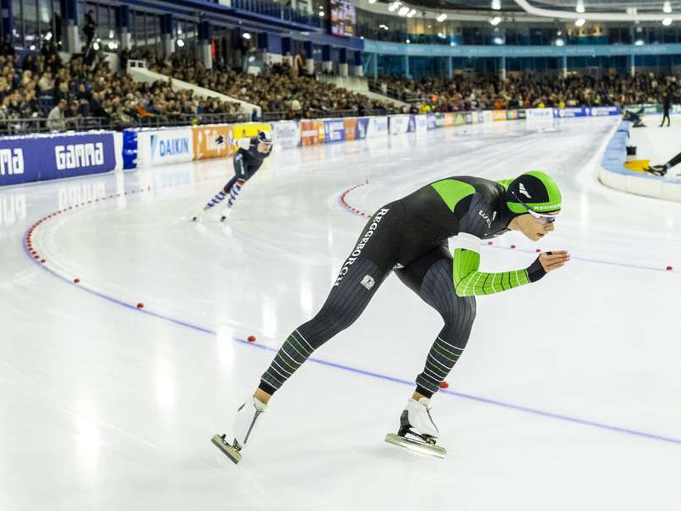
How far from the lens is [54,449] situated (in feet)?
11.3

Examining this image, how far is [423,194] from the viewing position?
11.1 ft

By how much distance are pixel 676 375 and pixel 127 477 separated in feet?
9.16

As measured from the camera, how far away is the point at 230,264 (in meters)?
7.70

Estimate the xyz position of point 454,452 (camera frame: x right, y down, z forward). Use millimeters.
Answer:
(463, 797, 3382)

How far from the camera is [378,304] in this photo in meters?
6.05

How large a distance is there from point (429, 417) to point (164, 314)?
2822 mm

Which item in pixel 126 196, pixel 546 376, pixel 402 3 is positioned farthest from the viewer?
pixel 402 3

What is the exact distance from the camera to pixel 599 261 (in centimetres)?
763

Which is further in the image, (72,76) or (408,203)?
(72,76)

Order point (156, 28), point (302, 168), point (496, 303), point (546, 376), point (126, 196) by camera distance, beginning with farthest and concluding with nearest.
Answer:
point (156, 28) → point (302, 168) → point (126, 196) → point (496, 303) → point (546, 376)

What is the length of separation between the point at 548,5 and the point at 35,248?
56559 millimetres

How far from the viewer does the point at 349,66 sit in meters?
53.9

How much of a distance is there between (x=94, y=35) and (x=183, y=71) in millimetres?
5313

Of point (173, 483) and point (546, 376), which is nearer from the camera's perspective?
point (173, 483)

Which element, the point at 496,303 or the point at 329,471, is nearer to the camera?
the point at 329,471

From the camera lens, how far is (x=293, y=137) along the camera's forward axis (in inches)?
1087

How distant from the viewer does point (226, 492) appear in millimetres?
3064

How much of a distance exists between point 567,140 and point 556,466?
92.0 ft

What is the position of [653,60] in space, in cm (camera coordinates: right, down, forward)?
(2704, -1681, 7201)

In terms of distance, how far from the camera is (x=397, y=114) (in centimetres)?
4099

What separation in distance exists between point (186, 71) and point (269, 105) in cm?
324

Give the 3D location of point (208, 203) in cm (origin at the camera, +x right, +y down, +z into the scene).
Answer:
(-168, -65, 1067)
